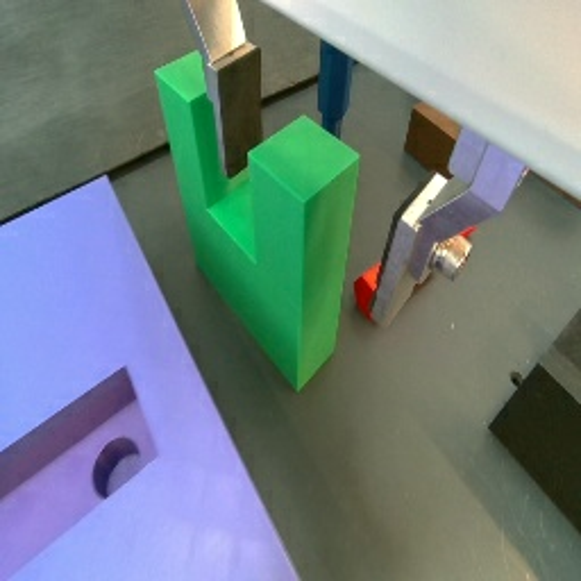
What's the camera depth reading for the point at [464, 184]?

92 mm

Tell me the distance between the camera and the point at [284, 330].

173 mm

How far into the scene is the point at [28, 164], counting from the camera?

257 mm

Which is farther away in this picture, the point at [309, 302] or the point at [529, 155]?

the point at [309, 302]

